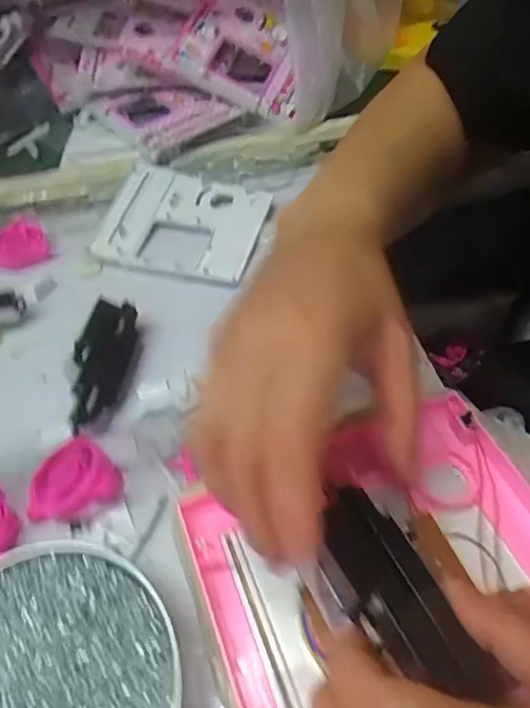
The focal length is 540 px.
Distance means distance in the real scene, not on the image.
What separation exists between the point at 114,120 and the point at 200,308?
0.887 feet

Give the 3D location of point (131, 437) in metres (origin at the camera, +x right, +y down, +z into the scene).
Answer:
(-0.085, 0.053, 0.345)

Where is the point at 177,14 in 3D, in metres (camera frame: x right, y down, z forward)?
(-0.094, -0.364, 0.579)

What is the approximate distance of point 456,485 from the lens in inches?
10.99

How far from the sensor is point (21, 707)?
0.811 ft

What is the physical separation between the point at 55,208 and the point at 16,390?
211 mm

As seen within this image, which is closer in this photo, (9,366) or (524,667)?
(524,667)

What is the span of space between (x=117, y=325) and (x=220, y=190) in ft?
0.60

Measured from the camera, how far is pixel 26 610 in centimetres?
27.0

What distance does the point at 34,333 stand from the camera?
415 mm

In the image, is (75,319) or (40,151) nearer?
(75,319)

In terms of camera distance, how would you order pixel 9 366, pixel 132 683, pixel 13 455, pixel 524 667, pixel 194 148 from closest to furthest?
pixel 524 667
pixel 132 683
pixel 13 455
pixel 9 366
pixel 194 148

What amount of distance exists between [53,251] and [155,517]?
276 millimetres

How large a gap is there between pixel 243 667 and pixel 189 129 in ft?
1.56

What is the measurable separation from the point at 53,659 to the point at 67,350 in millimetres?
203

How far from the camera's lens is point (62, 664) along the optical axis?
10.12 inches

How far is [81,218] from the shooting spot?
0.51m

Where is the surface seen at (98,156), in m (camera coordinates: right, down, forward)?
(-0.166, -0.197, 0.538)

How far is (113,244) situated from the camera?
46.4 centimetres

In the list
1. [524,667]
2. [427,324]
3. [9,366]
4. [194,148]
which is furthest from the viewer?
[427,324]

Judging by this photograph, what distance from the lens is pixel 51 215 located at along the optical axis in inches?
20.13

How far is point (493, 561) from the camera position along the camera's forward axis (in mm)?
254

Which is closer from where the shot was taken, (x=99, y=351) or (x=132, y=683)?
(x=132, y=683)
